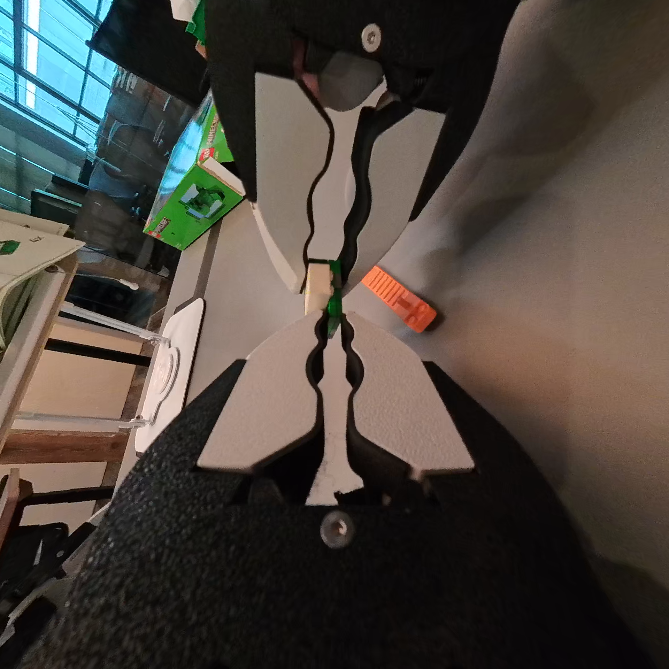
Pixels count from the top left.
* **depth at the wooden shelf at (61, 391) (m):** 2.8
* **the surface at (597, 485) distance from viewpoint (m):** 0.1
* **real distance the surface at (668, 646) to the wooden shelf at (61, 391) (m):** 4.0
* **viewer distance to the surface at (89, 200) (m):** 2.7
